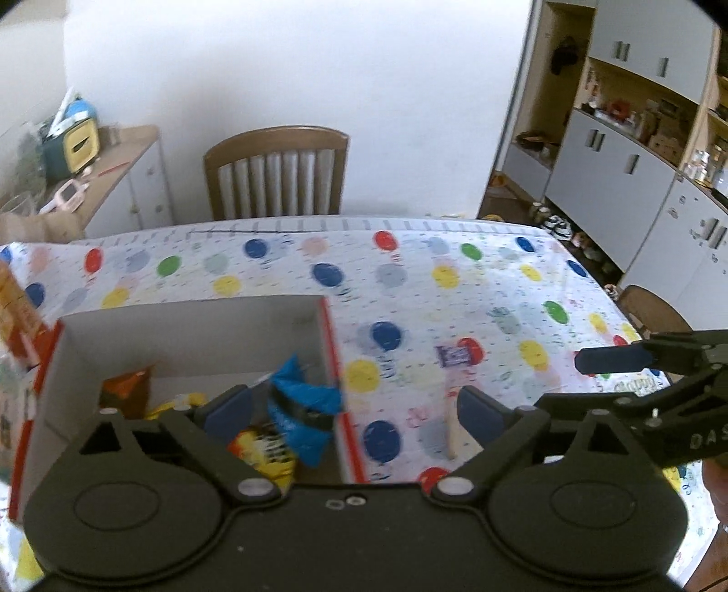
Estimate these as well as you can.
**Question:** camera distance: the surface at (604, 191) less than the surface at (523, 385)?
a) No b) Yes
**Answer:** a

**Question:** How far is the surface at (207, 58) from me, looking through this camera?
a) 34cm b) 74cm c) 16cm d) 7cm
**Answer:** b

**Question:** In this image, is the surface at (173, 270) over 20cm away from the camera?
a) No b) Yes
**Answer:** b

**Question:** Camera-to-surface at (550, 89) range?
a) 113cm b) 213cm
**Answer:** b

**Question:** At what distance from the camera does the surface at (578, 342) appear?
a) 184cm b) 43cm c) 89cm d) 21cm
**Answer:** b

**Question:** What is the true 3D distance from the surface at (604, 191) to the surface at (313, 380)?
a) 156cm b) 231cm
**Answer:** b

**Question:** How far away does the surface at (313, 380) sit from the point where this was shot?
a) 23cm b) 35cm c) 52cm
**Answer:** b

